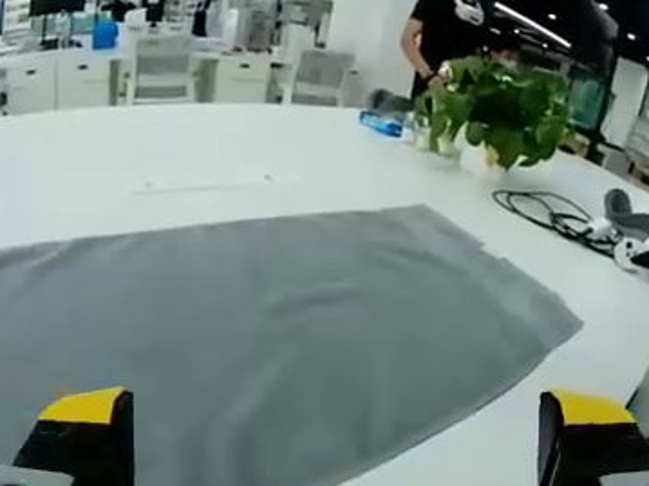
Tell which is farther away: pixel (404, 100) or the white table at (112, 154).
pixel (404, 100)
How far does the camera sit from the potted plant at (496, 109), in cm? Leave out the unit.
74.1
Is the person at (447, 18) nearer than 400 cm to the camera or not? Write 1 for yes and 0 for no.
1
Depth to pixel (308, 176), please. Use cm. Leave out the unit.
68.2
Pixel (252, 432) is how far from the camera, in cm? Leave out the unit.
24.6
